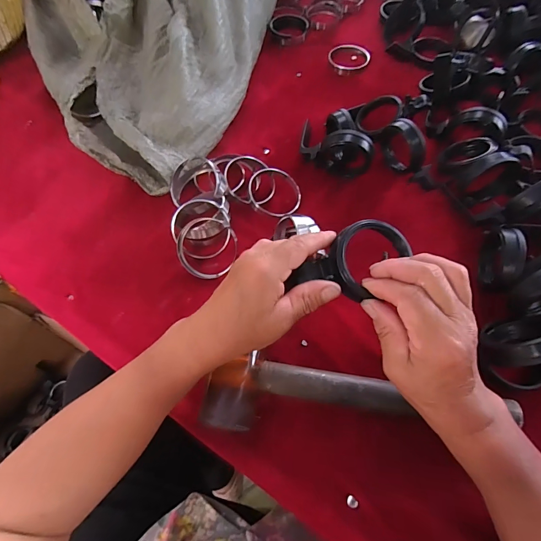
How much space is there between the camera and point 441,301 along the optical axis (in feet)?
0.816

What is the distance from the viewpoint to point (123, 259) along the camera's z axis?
0.449m

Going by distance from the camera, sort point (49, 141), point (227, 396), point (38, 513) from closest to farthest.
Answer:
1. point (38, 513)
2. point (227, 396)
3. point (49, 141)

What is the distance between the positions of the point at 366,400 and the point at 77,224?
42.5cm

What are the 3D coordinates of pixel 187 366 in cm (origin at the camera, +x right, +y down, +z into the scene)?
(-6.4, 7.4, 26.8)

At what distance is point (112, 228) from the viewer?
471mm

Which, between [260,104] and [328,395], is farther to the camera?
[260,104]

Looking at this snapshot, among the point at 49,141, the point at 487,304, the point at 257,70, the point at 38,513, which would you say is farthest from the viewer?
the point at 257,70

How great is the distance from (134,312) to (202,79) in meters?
0.365

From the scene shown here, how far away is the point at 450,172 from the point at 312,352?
32.4cm

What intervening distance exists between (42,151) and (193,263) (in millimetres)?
346

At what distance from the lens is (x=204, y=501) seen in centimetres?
42.4

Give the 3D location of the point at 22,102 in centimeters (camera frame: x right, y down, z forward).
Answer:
(-44.3, -30.1, 62.3)

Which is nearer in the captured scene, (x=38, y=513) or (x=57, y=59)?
(x=38, y=513)

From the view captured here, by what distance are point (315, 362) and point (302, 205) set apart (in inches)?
8.72

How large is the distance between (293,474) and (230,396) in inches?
3.81

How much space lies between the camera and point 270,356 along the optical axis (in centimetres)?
37.8

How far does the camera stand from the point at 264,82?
61.2 cm

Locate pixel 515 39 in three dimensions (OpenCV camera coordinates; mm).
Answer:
(437, -412, 621)

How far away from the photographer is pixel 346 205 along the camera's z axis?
49.1 cm

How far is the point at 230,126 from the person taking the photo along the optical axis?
553 mm

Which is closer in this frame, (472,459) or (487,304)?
(472,459)

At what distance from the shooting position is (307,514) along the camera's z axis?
313 millimetres
